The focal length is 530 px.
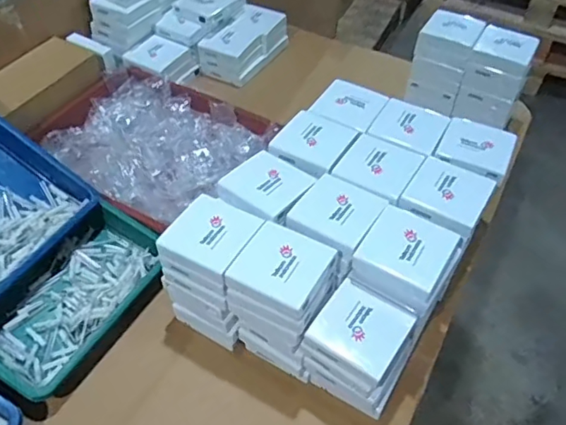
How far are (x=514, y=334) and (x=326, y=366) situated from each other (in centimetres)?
115.0

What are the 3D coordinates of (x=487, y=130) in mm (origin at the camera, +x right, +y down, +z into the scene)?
(258, -104, 666)

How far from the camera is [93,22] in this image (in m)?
0.92

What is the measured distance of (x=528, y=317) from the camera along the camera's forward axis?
5.061ft

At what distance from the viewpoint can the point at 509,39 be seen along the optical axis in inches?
31.81

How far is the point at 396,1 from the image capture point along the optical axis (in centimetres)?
225.0

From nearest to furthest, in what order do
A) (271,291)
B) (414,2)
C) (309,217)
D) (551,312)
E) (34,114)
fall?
(271,291) → (309,217) → (34,114) → (551,312) → (414,2)

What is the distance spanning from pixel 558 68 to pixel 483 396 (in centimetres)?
143.6

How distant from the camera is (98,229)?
27.85 inches

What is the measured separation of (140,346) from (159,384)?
1.90 inches

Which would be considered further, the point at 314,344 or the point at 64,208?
the point at 64,208

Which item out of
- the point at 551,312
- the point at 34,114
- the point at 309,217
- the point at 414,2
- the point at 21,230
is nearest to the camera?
the point at 309,217

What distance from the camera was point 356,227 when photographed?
56.3 cm

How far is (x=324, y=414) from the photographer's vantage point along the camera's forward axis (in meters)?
0.58

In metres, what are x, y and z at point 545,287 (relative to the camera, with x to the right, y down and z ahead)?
(0.799, 0.229, 1.606)

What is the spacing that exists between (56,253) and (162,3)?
0.51 metres

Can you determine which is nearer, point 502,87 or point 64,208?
point 64,208

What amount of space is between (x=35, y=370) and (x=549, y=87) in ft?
7.43

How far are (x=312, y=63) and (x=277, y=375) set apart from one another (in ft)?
2.18

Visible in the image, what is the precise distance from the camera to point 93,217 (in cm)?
70.4

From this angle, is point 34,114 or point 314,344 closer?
point 314,344

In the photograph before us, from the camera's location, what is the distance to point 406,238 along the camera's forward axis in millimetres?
554

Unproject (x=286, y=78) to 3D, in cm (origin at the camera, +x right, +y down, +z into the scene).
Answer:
(0.6, -27.1, 106.2)
